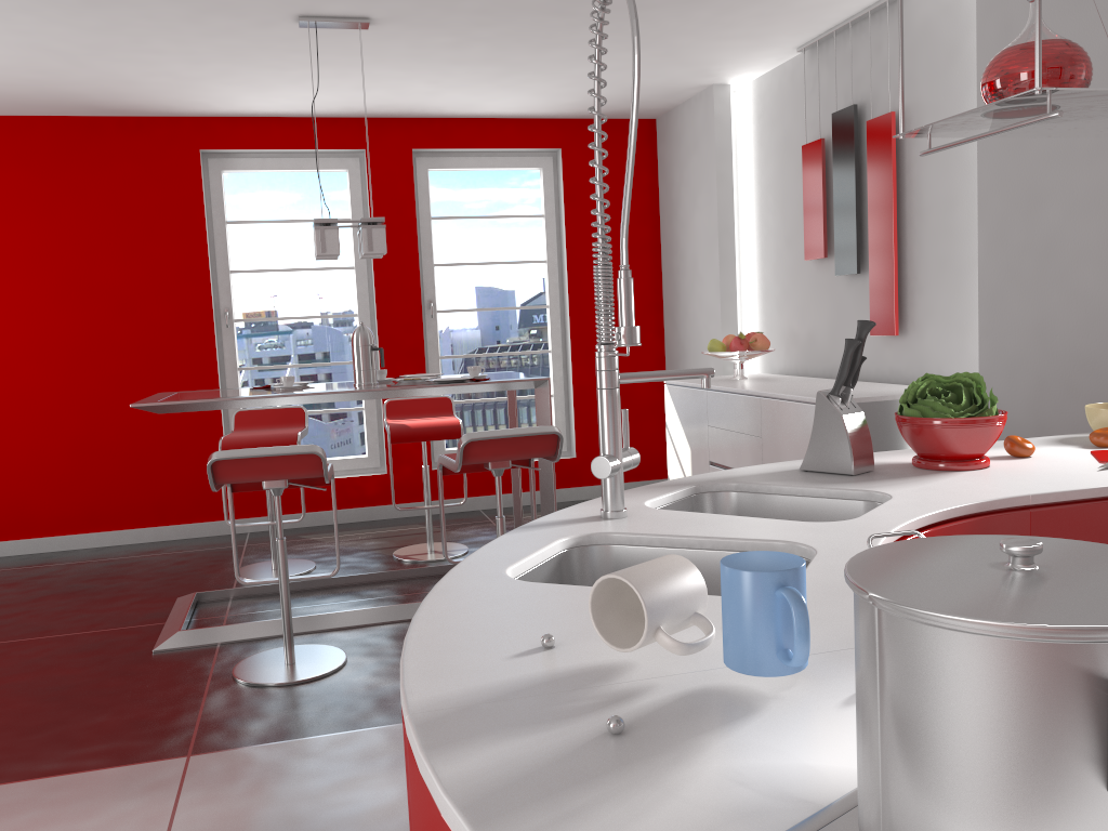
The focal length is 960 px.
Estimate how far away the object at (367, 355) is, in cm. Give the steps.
Edge pixels: (361, 322), (366, 388)
True span ≈ 29.8 cm
Span in pixels = √((366 - 361)² + (388 - 322)²) = 66 px
Depth = focal length · true span / span in pixels = 960 · 29.8 / 66 = 433.5 cm
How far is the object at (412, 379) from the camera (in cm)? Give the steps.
Edge pixels: (390, 380), (439, 377)
True span ≈ 22.2 cm
Span in pixels = √((439 - 390)² + (380 - 377)²) = 49 px
Depth = focal length · true span / span in pixels = 960 · 22.2 / 49 = 434.9 cm
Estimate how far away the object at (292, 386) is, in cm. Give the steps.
Edge pixels: (268, 384), (309, 384)
True span ≈ 19.3 cm
Span in pixels = 309 - 268 = 41 px
Depth = focal length · true span / span in pixels = 960 · 19.3 / 41 = 451.9 cm
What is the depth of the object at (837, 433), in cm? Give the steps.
Edge pixels: (829, 390), (829, 473)
True span ≈ 18.1 cm
Span in pixels = 473 - 390 = 83 px
Depth = focal length · true span / span in pixels = 960 · 18.1 / 83 = 209.3 cm
